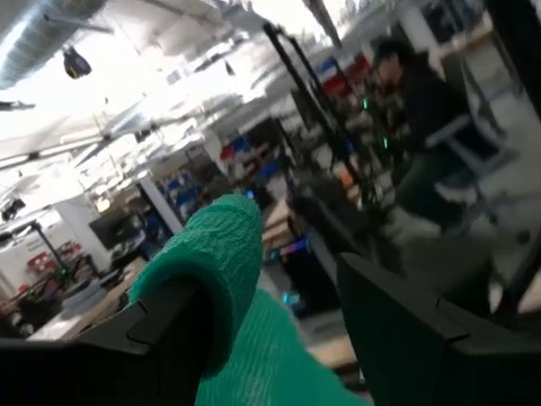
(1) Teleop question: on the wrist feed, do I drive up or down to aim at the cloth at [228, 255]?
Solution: up
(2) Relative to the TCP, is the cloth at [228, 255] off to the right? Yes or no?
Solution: no
